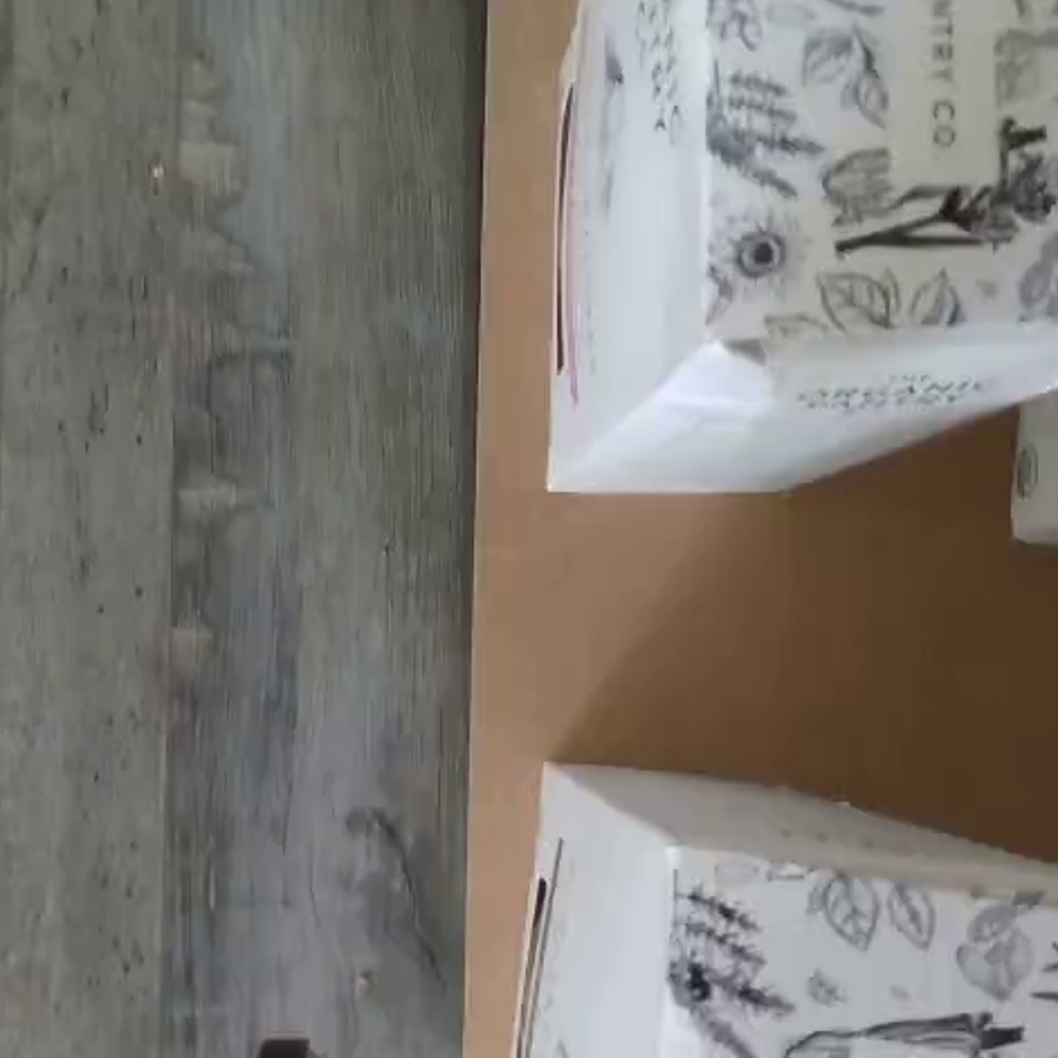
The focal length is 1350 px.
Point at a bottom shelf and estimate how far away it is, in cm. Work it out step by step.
Position in the image: (692, 632)
Edges: (477, 518), (1007, 525)
Size in the image = √((1007 − 477)² + (525 − 518)²) = 530 px
True size ≈ 14.2 cm
Distance from the camera = focal length × true size ÷ size in the image = 1350 × 14.2 ÷ 530 = 36.2 cm
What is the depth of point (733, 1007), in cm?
17.6
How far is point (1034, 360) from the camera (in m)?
0.19
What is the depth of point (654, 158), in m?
0.22
